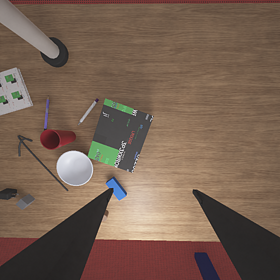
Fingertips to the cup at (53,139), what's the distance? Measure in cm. 41.8 cm
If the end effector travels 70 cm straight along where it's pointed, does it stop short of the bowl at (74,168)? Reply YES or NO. NO
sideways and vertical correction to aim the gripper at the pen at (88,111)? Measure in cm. 22.2 cm to the left, then 12.8 cm up
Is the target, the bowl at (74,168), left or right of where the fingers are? Left
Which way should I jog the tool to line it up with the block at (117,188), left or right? Left
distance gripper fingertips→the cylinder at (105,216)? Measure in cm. 44.2 cm
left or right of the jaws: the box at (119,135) Left
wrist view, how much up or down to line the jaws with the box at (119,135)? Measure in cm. 4.2 cm up
